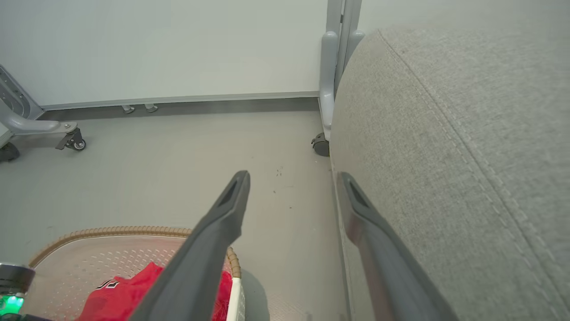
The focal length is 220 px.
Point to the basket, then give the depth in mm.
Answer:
(133, 232), 294 mm

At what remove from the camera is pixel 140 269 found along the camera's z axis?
361 mm

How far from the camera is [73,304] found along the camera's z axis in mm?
309

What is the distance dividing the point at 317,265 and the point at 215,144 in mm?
416

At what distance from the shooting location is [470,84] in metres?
0.151

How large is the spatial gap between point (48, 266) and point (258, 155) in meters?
0.426

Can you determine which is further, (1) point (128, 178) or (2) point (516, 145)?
(1) point (128, 178)

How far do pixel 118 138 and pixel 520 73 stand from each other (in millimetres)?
863

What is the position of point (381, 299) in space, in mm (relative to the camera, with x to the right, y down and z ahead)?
(28, 40, 61)

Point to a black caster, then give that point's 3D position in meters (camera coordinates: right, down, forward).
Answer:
(320, 144), at (0.094, -0.039, 0.552)

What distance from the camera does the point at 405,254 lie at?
0.066m

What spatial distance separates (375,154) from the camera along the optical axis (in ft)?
0.640

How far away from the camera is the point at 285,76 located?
2.028 ft

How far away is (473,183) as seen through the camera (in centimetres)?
11.7

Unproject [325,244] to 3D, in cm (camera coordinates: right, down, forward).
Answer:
(8.0, 16.1, 41.4)

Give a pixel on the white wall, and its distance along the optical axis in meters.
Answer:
(177, 45), 0.557 meters

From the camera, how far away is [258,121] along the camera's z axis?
2.234 feet

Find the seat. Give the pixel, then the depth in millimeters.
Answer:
(445,133), 142 millimeters

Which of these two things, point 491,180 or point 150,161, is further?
point 150,161

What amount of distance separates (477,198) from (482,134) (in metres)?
0.042

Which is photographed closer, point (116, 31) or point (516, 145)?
point (516, 145)
